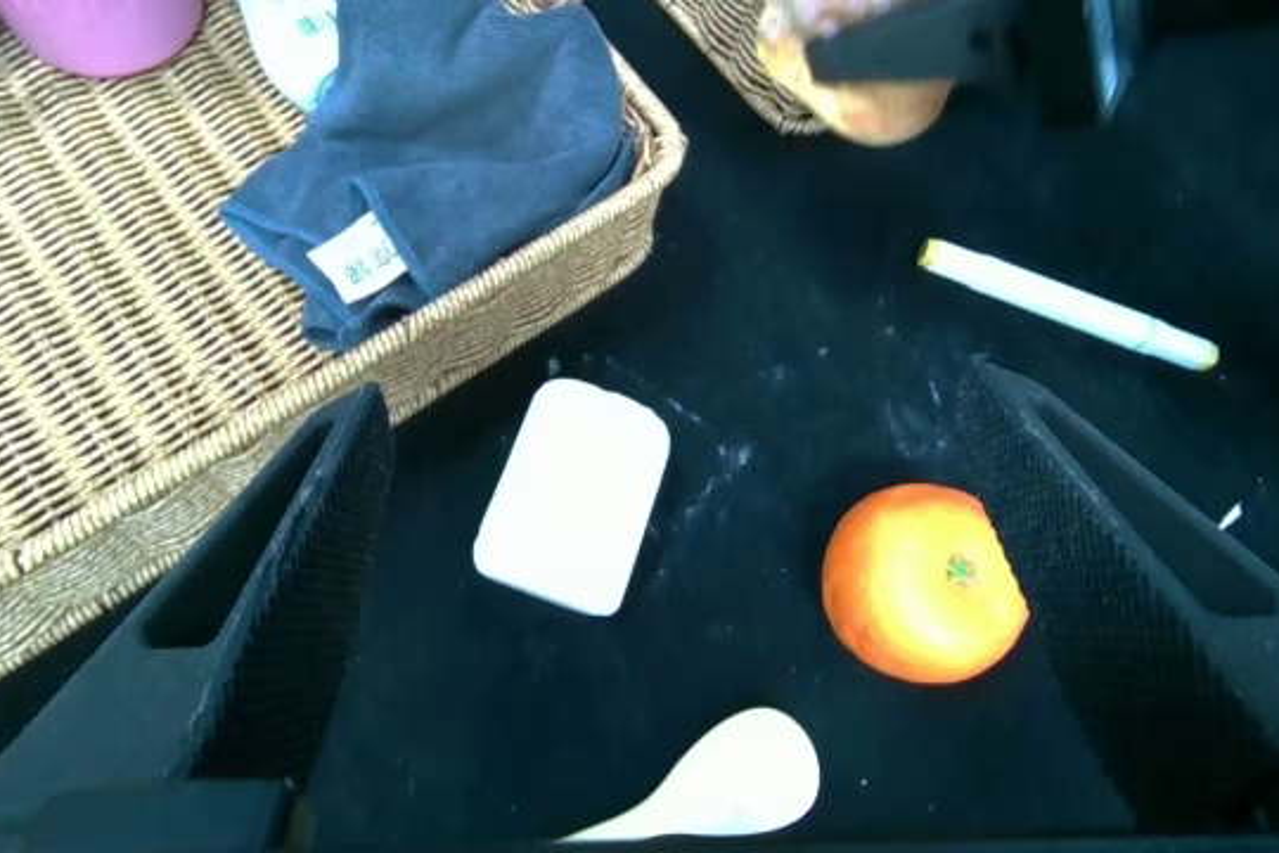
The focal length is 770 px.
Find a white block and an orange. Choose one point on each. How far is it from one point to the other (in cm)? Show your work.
White block: pixel (571, 496), depth ~ 29.4 cm
Orange: pixel (927, 584), depth ~ 27.0 cm
Difference in the image plane ~ 13.0 cm
Depth difference = 29.4 - 27.0 = 2.4 cm
Total distance = sqrt(difference in the image plane**2 + depth difference**2) = sqrt(13.0**2 + 2.4**2) = 13.2 cm
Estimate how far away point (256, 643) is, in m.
0.077
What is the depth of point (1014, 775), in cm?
29.9
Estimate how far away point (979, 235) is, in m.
0.395
